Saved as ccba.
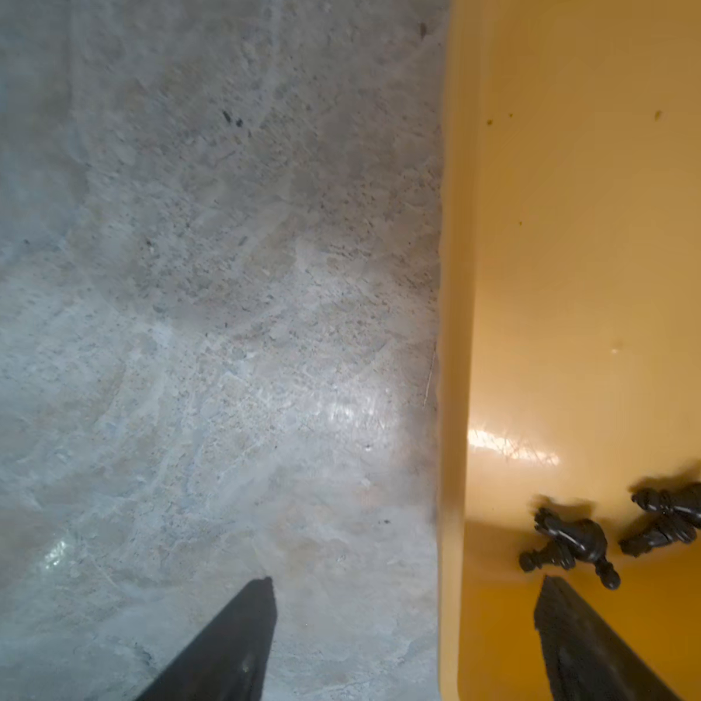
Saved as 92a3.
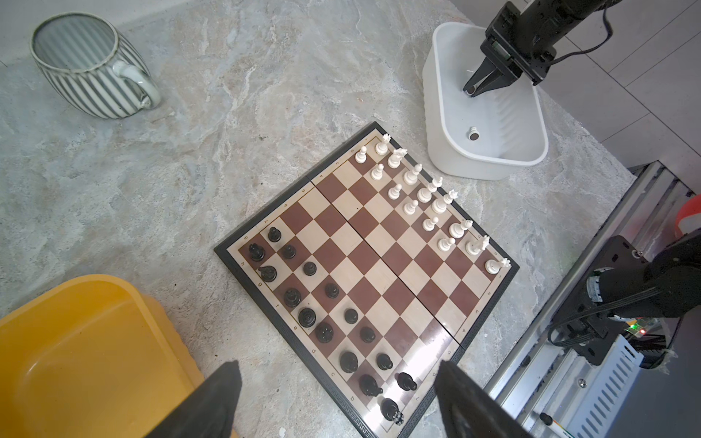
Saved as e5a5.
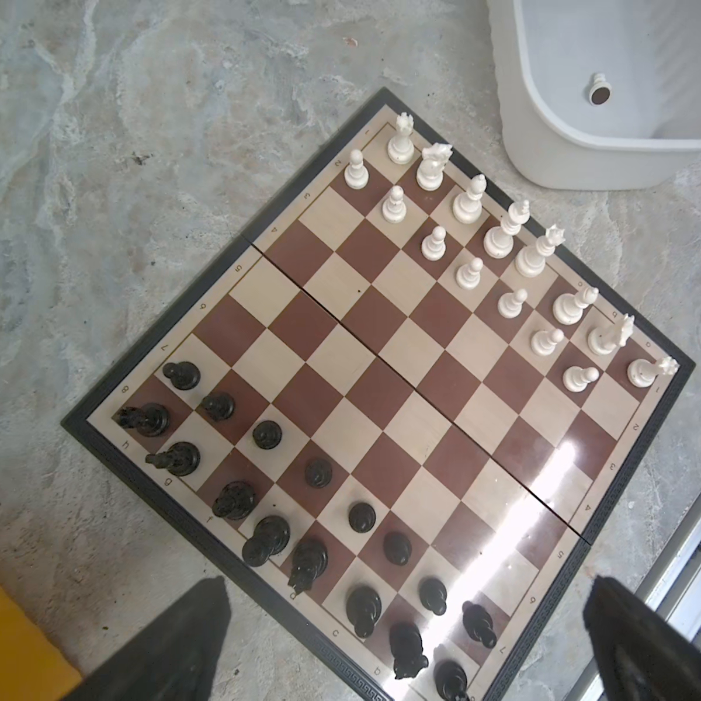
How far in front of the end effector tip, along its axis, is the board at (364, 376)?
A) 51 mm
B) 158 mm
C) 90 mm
B
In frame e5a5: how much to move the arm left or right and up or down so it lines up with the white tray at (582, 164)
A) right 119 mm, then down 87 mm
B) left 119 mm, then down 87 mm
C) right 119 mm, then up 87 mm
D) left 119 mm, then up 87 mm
C
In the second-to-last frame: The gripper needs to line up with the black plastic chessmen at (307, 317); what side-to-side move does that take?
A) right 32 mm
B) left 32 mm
B
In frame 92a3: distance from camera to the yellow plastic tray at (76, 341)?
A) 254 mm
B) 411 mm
A
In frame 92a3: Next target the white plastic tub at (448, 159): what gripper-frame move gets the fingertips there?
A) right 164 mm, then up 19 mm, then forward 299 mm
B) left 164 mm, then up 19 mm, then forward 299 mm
A
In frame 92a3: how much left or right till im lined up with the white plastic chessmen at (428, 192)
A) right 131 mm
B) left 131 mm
A
